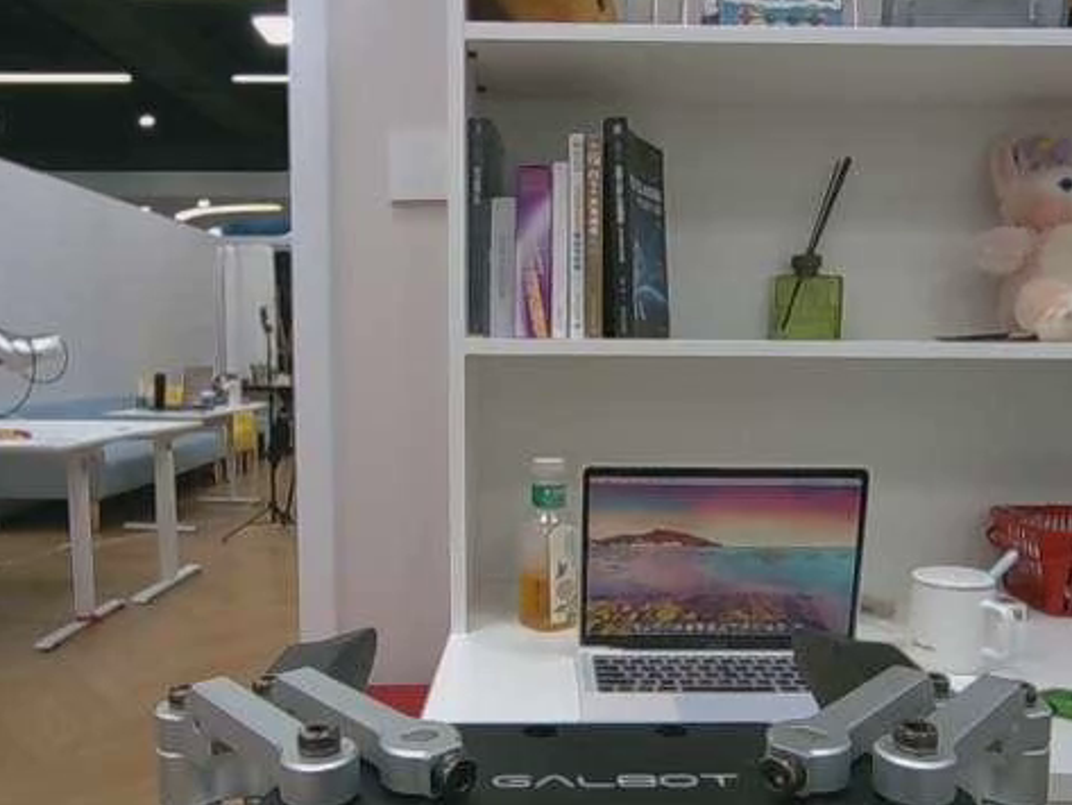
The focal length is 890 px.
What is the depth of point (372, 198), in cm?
123.9
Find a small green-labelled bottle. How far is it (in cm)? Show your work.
Pixel: (805, 309)
Edge pixels: (771, 297), (841, 297)
Size in the image = 841 - 771 = 70 px
Physical size ≈ 9.4 cm
Depth = focal length * physical size / size in the image = 890 * 9.4 / 70 = 119.5 cm
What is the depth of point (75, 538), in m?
3.423
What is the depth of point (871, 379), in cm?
124.9
